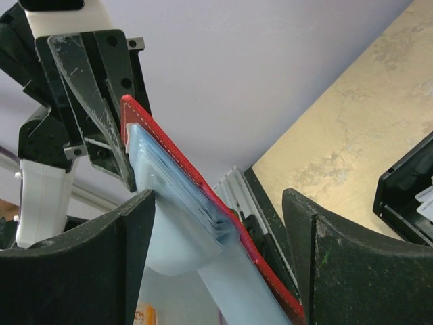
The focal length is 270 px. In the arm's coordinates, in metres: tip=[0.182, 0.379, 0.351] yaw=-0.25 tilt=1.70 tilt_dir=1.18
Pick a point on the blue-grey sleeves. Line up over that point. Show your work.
Blue-grey sleeves: pixel (169, 176)
Where the gripper would land: (218, 193)
Error right in the image ~ 0.001 m
Error up in the image ~ -0.010 m (measured parallel to the ground, though from here the point appears above the landing spot)
Image right, in the arm's axes = (cos(yaw), sin(yaw)) = (cos(-0.25), sin(-0.25)) = (0.969, -0.247)
Image up, in the arm's axes = (-sin(yaw), cos(yaw)) = (0.247, 0.969)
Move = error right * image right + error up * image up = 0.001 * (0.969, -0.247) + (-0.010) * (0.247, 0.969) = (-0.002, -0.010) m
Target = tip + move = (0.182, 0.379) + (-0.002, -0.010) = (0.180, 0.369) m
Length of the move = sqrt((-0.002)**2 + (-0.010)**2) = 0.010 m
Already lined up (within 0.02 m)? 0.010 < 0.02, so yes
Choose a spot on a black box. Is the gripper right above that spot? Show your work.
Black box: pixel (405, 196)
Where the gripper would land: (218, 193)
Error right in the image ~ 0.061 m
Error up in the image ~ 0.151 m
Image right, in the arm's axes = (cos(yaw), sin(yaw)) = (cos(-0.25), sin(-0.25)) = (0.969, -0.247)
Image up, in the arm's axes = (-sin(yaw), cos(yaw)) = (0.247, 0.969)
Move = error right * image right + error up * image up = 0.061 * (0.969, -0.247) + 0.151 * (0.247, 0.969) = (0.096, 0.131) m
Target = tip + move = (0.182, 0.379) + (0.096, 0.131) = (0.278, 0.510) m
Length of the move = sqrt(0.096**2 + 0.131**2) = 0.162 m
Lined up (within 0.02 m)? 0.162 >= 0.02, so no
